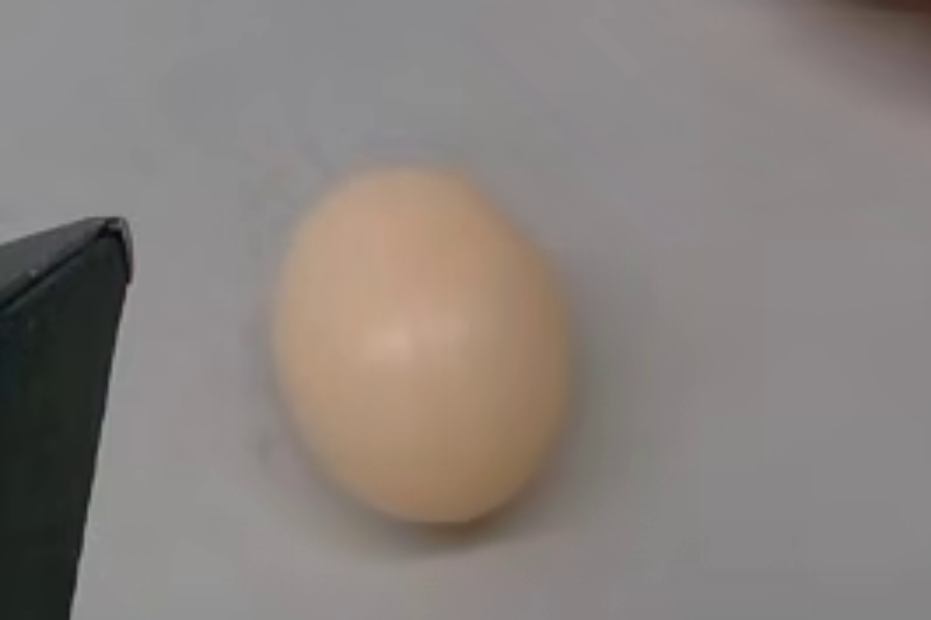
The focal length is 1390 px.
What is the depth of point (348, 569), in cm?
17.7
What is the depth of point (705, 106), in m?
0.226
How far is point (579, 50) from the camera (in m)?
0.234
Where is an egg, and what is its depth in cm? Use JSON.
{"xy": [421, 341], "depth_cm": 16.2}
